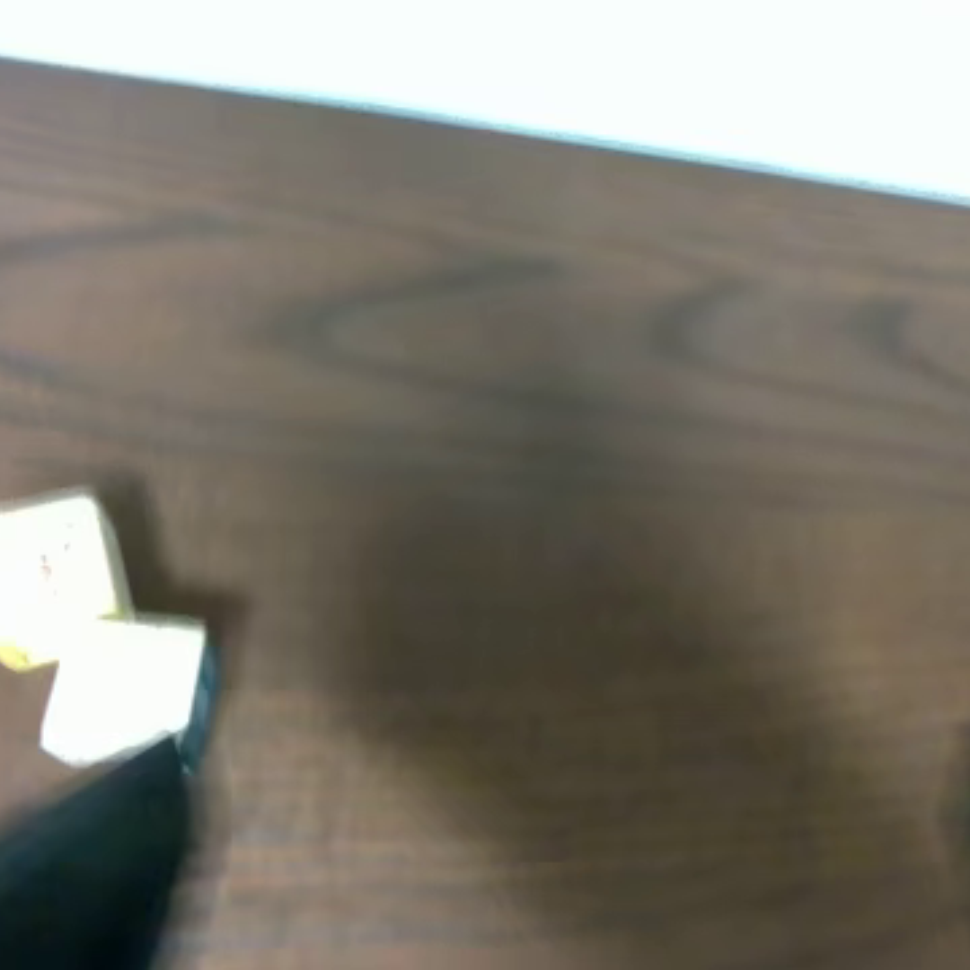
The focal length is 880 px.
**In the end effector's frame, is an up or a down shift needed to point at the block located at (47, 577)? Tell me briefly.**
The gripper should go down.

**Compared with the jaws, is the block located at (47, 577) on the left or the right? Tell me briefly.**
The block located at (47, 577) lies to the gripper's left.

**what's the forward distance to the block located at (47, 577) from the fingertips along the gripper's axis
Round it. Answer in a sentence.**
Along the gripper's pointing direction, the block located at (47, 577) lies ahead of the fingertips by 11 centimeters.

